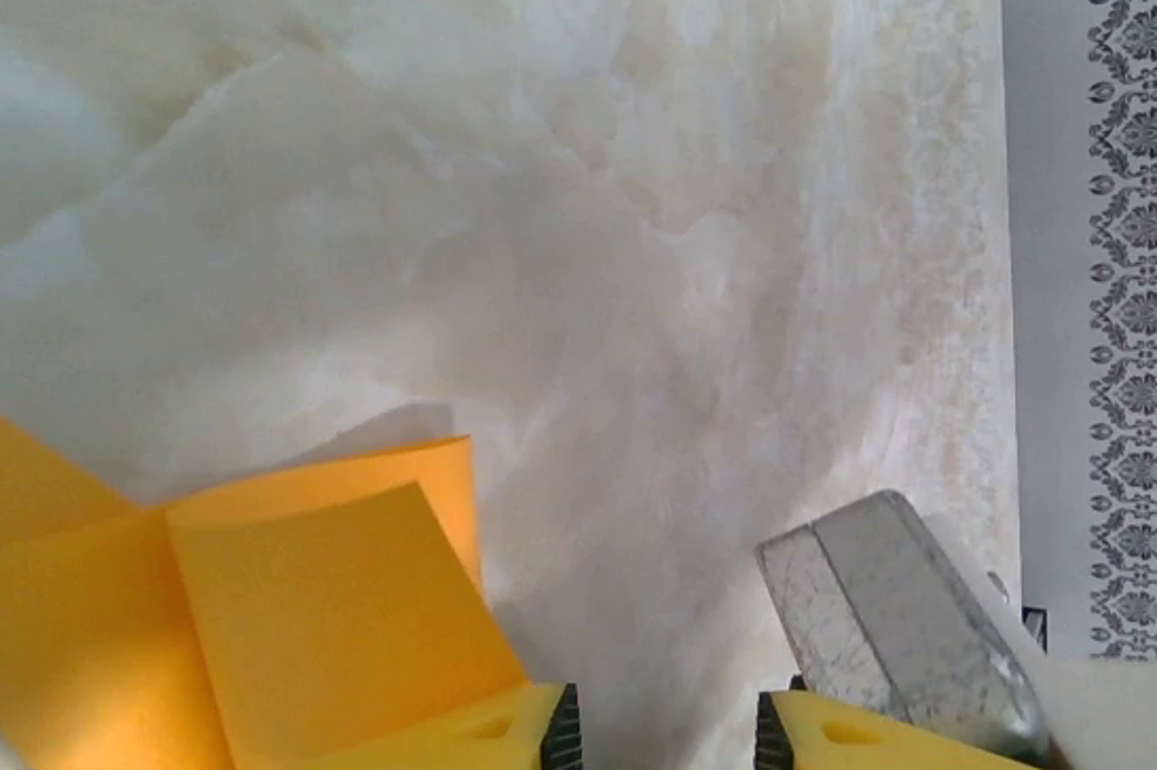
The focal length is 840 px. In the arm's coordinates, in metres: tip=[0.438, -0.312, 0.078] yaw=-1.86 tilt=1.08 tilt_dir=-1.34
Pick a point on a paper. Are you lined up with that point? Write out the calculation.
Paper: at (233, 633)
Going straight down, the gripper lands at: (333, 647)
Gap right in the picture ≈ -0.022 m
Gap up in the picture ≈ 0.009 m
Picture right, in the arm's axes = (cos(yaw), sin(yaw)) = (cos(-1.86), sin(-1.86)) = (-0.285, -0.958)
Picture up, in the arm's axes = (-sin(yaw), cos(yaw)) = (0.958, -0.285)
Move = gap right · picture right + gap up · picture up = -0.022 · (-0.285, -0.958) + 0.009 · (0.958, -0.285) = (0.015, 0.019) m
New position = tip + move = (0.438, -0.312) + (0.015, 0.019) = (0.453, -0.293) m
Length of the move = √(0.015² + 0.019²) = 0.024 m
Lined up (within 0.02 m)? 0.024 ≥ 0.02, so no
